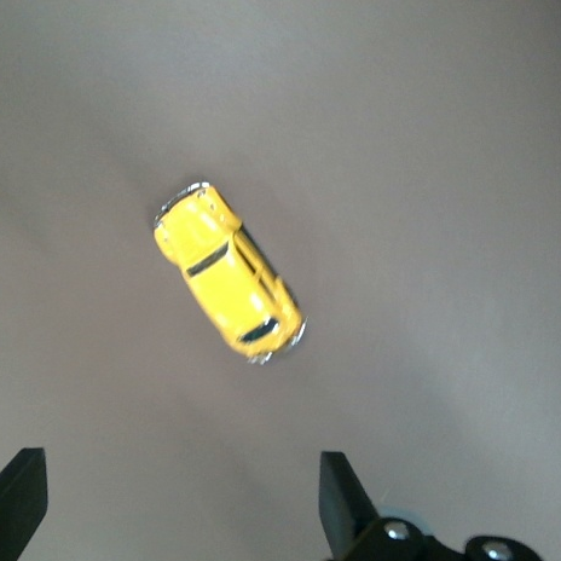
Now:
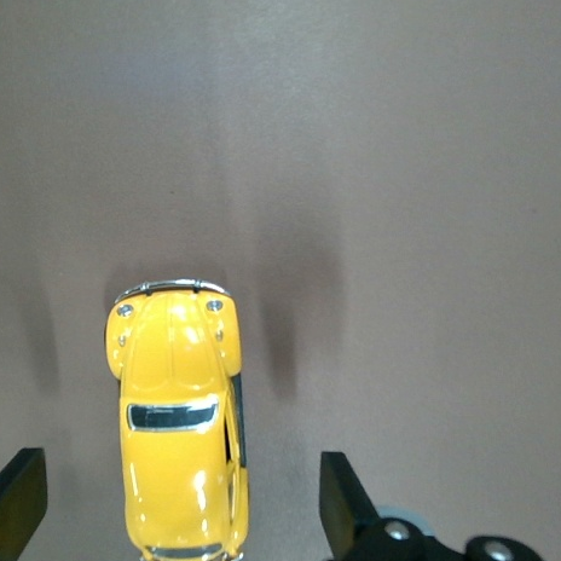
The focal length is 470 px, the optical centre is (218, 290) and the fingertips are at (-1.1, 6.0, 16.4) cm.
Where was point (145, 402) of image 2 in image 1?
[193, 263]
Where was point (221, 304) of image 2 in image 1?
[205, 190]
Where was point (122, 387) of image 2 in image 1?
[179, 264]
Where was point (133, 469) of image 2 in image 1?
[201, 295]
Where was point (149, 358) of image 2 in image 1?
[184, 241]
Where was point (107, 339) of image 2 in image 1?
[158, 244]
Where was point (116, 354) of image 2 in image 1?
[167, 248]
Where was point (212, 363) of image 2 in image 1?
[216, 224]
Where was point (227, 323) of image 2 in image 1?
[214, 198]
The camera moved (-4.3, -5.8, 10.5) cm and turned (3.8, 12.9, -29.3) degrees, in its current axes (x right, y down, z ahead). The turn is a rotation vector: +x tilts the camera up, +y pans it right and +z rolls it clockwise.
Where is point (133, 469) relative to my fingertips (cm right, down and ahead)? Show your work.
Same point in image 1: (201, 295)
Lens distortion: small
Corrected for the turn = (201, 295) rotated by (-3.8, -12.9, 29.3) degrees = (89, 289)
Parallax in y = 289 - 469 = -180 px
Pixels from centre = 289 - 290 = -1 px
Depth = (focal length × move down - pixels from centre × move ahead) / parallax = (470 × (-5.8) - (-1) × 10.5) / (-180) = (-2726 - (-10.5)) / (-180) = -2715.5 / (-180) = 15.1 cm
Right of the camera = (x - centre x) × depth / focal length = (133 - 218) × 15.1 / 470 = -2.7 cm
Down from the camera = (y - centre y) × depth / focal length = (469 - 290) × 15.1 / 470 = 5.8 cm
Offset = (right, down, depth) - fingertips = (-2.7, 5.8, 15.1) - (-1.1, 6.0, 16.4) = (-1.6, -0.2, -1.3) cm
Between the fingers? yes
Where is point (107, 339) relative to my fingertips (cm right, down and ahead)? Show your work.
Same point in image 1: (158, 244)
Lens distortion: small
Corrected for the turn = (158, 244) rotated by (-3.8, -12.9, 29.3) degrees = (75, 221)
Parallax in y = 221 - 339 = -118 px
Pixels from centre = 221 - 290 = -69 px
Depth = (focal length × move down - pixels from centre × move ahead) / parallax = (470 × (-5.8) - (-69) × 10.5) / (-118) = (-2726 - (-724.5)) / (-118) = -2001.5 / (-118) = 17.0 cm
Right of the camera = (x - centre x) × depth / focal length = (107 - 218) × 17.0 / 470 = -4.0 cm
Down from the camera = (y - centre y) × depth / focal length = (339 - 290) × 17.0 / 470 = 1.8 cm
Offset = (right, down, depth) - fingertips = (-4.0, 1.8, 17.0) - (-1.1, 6.0, 16.4) = (-2.9, -4.2, 0.6) cm
Between the fingers? no
